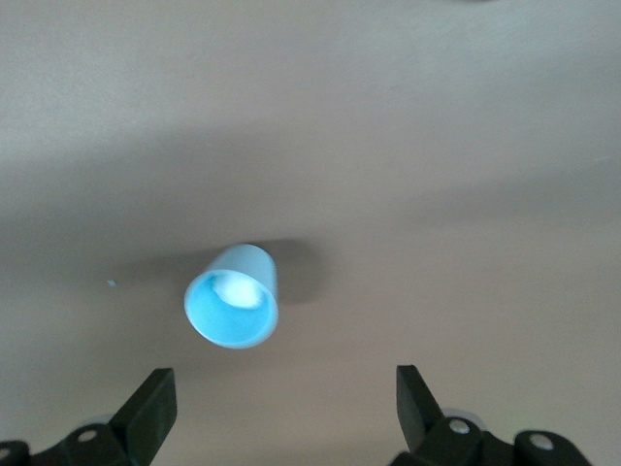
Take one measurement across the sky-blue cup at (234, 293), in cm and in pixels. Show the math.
True size ≈ 7.7 cm
Opposite edges: (208, 267), (272, 332)
Size in the image = sqrt((272 - 208)^2 + (332 - 267)^2) = 91 px
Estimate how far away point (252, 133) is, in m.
0.344
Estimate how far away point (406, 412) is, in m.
0.133
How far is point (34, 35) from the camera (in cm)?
31.7
